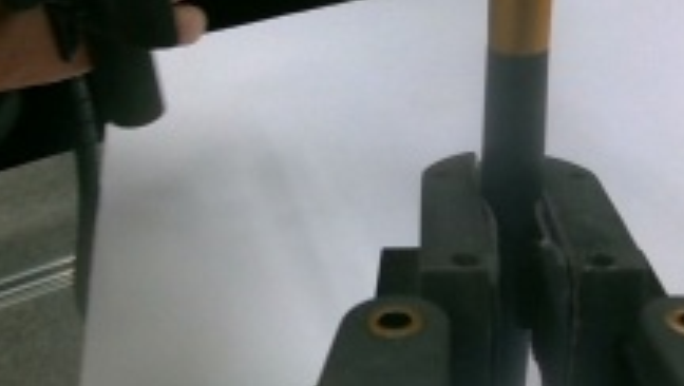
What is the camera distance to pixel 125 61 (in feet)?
0.893

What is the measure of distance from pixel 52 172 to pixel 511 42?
193.6cm

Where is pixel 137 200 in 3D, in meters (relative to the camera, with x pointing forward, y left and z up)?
(0.383, 0.106, -0.004)

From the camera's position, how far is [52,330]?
4.543 ft

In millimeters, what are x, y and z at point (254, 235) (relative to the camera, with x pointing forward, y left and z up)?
(338, 40, -20)

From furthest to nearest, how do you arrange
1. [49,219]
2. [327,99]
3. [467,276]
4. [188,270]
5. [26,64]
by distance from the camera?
1. [49,219]
2. [327,99]
3. [188,270]
4. [26,64]
5. [467,276]

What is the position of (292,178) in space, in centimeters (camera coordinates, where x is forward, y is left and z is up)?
(37.0, 2.4, 0.8)

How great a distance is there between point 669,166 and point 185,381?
23.6 centimetres

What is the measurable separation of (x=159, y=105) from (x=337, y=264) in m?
0.100

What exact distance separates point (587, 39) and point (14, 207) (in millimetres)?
1636

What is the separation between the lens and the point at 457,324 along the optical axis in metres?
0.076

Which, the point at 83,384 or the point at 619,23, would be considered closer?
the point at 83,384

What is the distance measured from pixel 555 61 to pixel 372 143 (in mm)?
133

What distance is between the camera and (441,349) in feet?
0.212

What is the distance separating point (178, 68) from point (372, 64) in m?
0.147

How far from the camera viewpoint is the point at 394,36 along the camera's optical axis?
485 millimetres

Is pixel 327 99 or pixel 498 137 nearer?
pixel 498 137

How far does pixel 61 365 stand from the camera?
130.9 centimetres

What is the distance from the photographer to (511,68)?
8.3cm

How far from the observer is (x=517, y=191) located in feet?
0.290

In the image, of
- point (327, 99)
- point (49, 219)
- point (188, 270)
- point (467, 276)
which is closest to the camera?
point (467, 276)

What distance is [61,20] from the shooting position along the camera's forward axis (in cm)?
20.0

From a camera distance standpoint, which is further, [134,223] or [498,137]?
[134,223]
